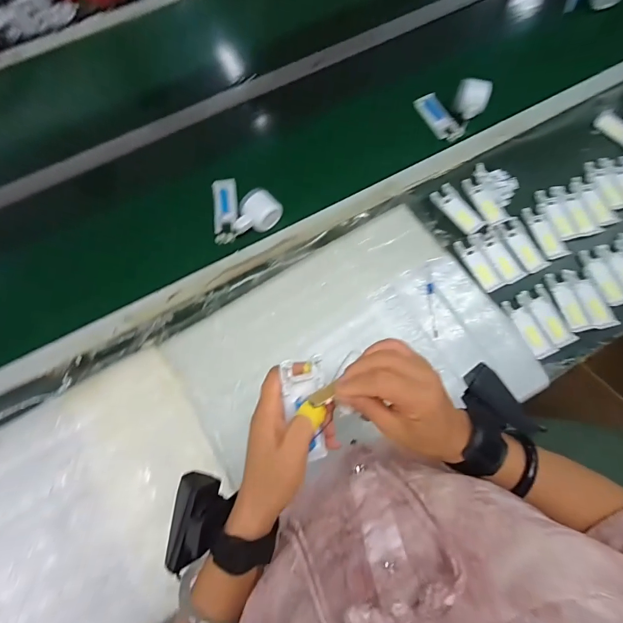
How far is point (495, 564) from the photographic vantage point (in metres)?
0.226

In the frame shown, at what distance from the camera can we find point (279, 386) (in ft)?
1.067

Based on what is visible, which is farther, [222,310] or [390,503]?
[222,310]

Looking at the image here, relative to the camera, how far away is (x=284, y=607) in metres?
0.255

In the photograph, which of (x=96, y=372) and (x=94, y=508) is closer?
(x=94, y=508)

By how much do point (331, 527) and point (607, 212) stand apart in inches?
27.54

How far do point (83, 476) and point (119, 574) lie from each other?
14.1 cm

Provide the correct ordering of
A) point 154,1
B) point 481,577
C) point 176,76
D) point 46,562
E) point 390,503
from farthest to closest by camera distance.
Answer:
1. point 176,76
2. point 154,1
3. point 46,562
4. point 390,503
5. point 481,577

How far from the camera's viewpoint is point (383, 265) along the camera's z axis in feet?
2.004

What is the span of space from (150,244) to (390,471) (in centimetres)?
63.4

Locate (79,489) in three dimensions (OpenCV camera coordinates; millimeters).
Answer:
(-333, 254, 554)

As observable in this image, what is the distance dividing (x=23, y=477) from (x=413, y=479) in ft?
1.907

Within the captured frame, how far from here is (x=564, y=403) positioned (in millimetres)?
1380

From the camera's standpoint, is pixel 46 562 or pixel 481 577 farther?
pixel 46 562

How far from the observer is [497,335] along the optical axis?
571 mm

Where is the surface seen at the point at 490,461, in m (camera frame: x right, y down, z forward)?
(0.153, 0.126, 0.306)

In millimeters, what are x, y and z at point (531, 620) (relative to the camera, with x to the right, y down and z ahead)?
(122, 169, 201)

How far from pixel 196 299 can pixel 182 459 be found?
249 mm

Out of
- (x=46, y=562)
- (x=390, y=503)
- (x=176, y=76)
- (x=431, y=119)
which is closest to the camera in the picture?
(x=390, y=503)

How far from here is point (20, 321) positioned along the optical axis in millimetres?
816

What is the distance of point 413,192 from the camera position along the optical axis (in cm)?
65.2

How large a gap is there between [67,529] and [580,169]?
102.8cm

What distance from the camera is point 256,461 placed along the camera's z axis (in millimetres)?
304
